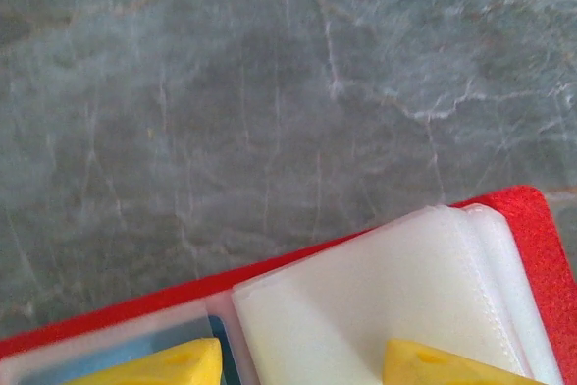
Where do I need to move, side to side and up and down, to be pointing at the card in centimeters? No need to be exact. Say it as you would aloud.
left by six centimetres, then down by one centimetre
